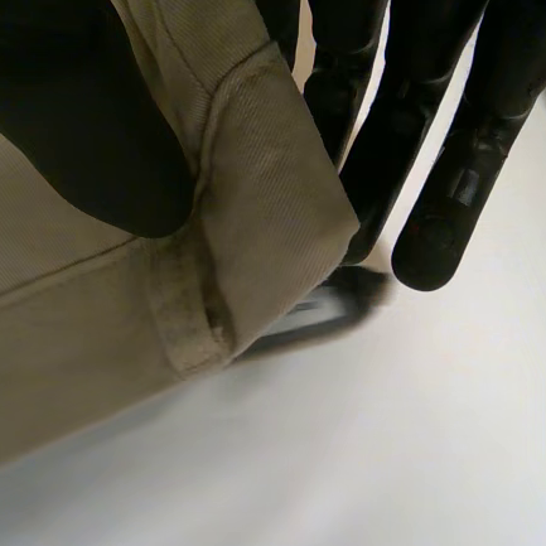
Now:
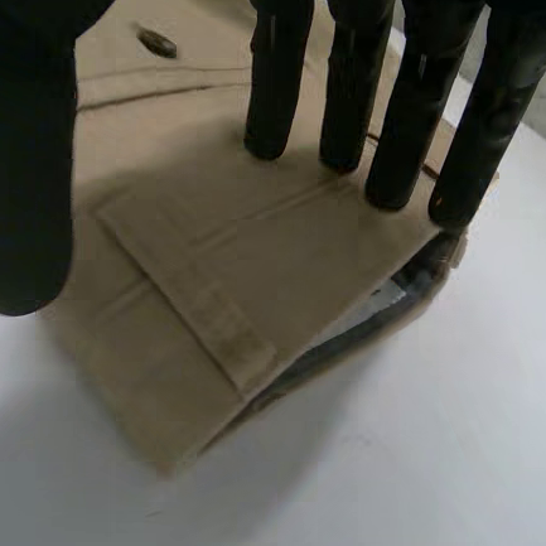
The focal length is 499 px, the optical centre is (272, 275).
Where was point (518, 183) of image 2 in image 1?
[532, 219]
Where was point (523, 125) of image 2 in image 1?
out of view
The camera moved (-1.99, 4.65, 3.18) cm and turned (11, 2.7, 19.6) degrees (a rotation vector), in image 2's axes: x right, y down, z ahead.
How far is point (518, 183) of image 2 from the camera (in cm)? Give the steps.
In image 1: (532, 219)
Lens distortion: small
Without the rotation = (532, 219) rotated by (-11, -2.7, -19.6) degrees = (482, 237)
Disparity in y = 237 − 183 = 54 px
Pixels from centre = 237 − 275 = -38 px
Depth = (focal length × move down − pixels from centre × move ahead) ÷ disparity = (499 × 4.65 − (-38) × 3.18) ÷ 54 = (2320.35 − (-120.84)) ÷ 54 = 2441.19 ÷ 54 = 45.2 cm
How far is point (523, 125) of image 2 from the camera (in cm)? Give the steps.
In image 1: out of view, so can't triangulate
Depth by eye ≈ 56.6 cm
